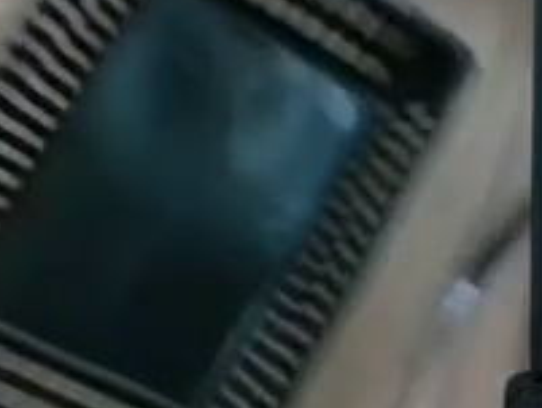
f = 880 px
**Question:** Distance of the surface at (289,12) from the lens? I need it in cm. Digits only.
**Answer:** 30.5

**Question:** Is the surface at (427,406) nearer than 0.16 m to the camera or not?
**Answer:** no

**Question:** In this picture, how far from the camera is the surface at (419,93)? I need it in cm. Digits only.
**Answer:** 30.9

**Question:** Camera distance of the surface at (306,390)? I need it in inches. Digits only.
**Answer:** 11.9

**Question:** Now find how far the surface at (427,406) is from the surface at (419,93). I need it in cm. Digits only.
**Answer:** 11.2

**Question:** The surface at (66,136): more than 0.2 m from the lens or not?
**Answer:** yes

